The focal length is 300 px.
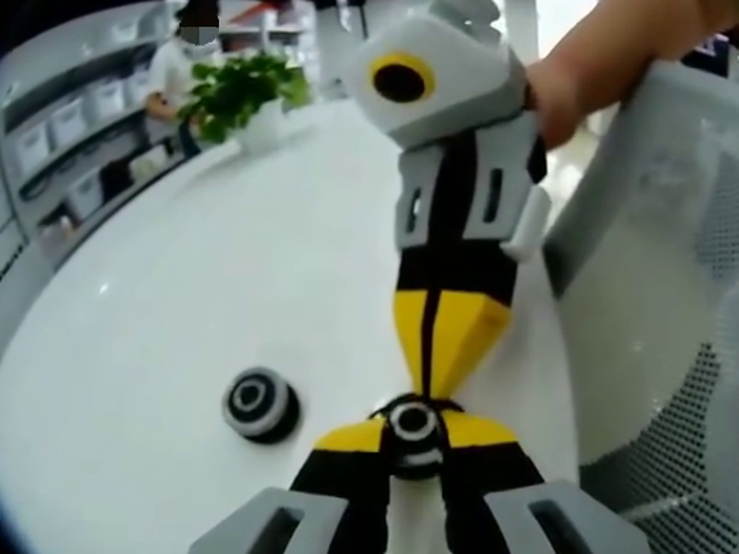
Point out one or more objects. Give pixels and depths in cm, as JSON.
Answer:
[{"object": "held wheel", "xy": [414, 430], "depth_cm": 12.1}]

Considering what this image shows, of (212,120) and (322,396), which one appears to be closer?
(322,396)

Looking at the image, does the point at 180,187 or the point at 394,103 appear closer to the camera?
the point at 394,103

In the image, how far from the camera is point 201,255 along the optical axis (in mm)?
329

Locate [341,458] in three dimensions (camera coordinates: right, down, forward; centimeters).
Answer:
(-1.0, 5.4, 7.8)

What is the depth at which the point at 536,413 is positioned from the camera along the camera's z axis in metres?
0.125

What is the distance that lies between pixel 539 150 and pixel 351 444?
0.133m

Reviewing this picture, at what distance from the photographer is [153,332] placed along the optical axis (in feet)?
0.772

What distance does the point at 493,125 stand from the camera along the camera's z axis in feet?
0.384

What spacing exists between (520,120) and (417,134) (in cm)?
5.4

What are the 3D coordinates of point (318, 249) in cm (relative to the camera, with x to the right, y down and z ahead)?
(-4.8, -2.6, 28.1)

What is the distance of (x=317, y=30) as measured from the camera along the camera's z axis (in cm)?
376.2

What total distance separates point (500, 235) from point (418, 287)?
4.5 cm

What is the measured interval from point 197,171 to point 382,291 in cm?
86.1

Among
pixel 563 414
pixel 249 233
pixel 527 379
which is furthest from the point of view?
pixel 249 233

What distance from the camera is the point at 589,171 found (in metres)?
0.177

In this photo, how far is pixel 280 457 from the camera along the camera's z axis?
0.135 metres

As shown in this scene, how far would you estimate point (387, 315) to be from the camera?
0.657 ft
